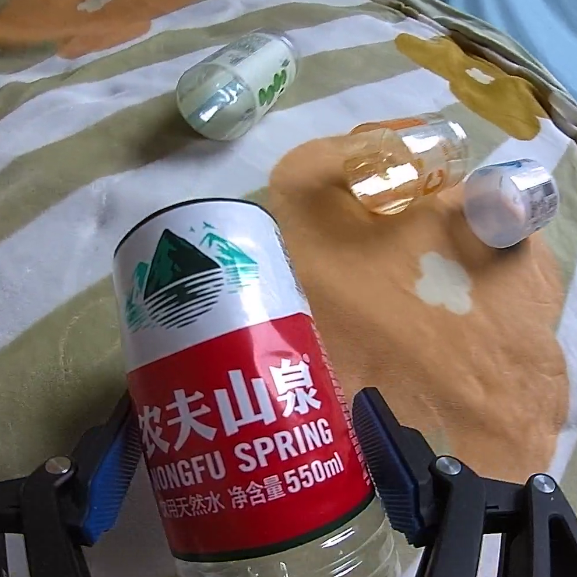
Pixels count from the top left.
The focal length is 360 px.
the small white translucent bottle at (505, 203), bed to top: 5.0 cm.
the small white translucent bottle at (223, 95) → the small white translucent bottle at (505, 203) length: 20.6 cm.
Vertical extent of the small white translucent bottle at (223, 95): 5.6 cm.
